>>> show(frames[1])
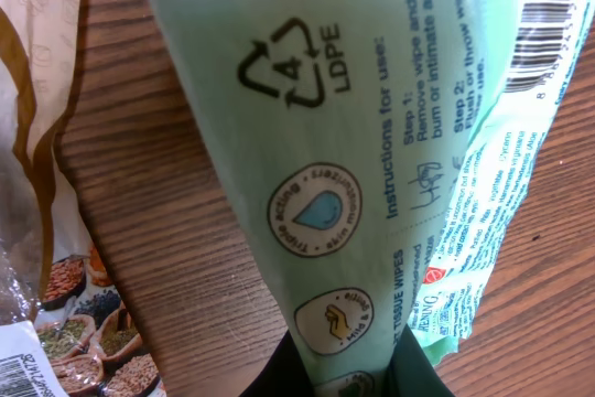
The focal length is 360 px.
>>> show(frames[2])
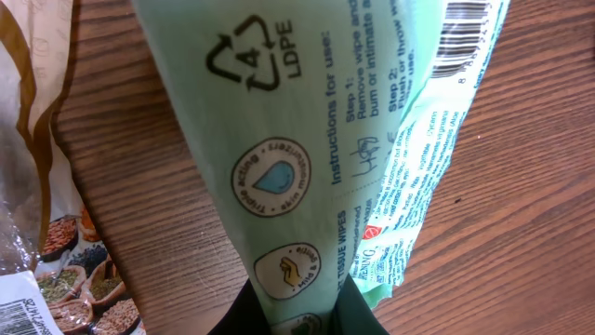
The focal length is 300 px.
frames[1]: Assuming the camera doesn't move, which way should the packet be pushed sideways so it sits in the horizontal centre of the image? right
